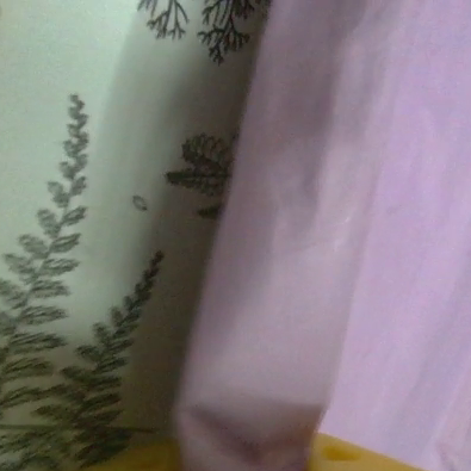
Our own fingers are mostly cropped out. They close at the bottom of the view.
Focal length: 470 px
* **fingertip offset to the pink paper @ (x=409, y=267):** 53 millimeters right, 14 millimeters up, 63 millimeters forward
